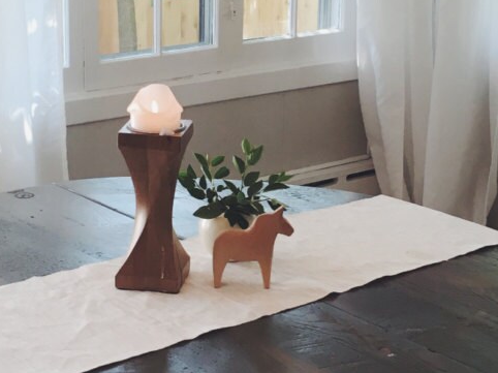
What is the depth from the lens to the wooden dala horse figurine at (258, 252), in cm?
217.0
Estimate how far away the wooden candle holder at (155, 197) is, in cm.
211.3
